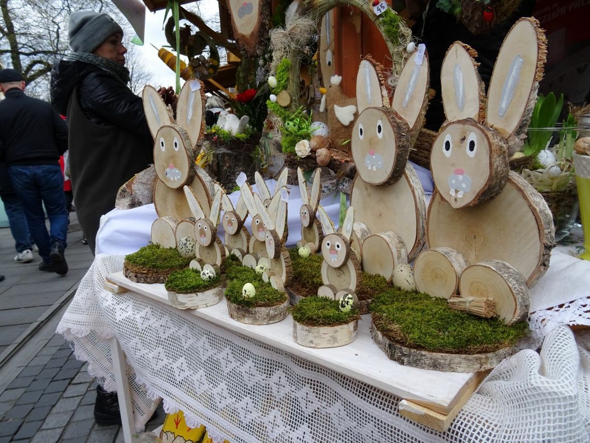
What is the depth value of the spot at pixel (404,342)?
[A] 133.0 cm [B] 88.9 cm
B
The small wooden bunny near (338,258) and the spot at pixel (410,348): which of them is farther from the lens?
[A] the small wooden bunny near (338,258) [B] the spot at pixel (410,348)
A
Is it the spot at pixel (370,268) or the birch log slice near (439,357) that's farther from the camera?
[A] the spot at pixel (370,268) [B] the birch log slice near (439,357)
A
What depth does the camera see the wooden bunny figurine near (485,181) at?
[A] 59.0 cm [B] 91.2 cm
B
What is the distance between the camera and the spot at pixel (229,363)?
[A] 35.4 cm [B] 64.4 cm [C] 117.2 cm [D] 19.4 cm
C
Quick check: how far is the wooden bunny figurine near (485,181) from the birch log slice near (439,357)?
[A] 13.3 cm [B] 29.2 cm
B
